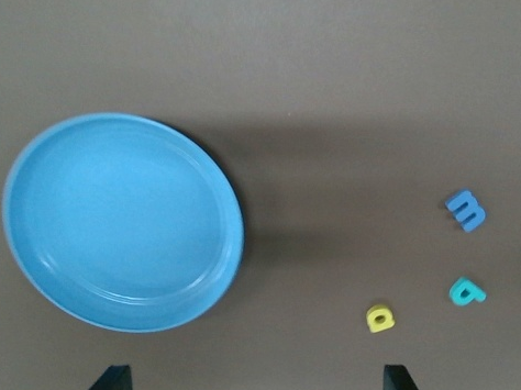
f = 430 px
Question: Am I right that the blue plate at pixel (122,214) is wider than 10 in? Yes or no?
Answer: no

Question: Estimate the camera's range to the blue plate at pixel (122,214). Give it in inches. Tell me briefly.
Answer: Roughly 14.7 in from the viewpoint.

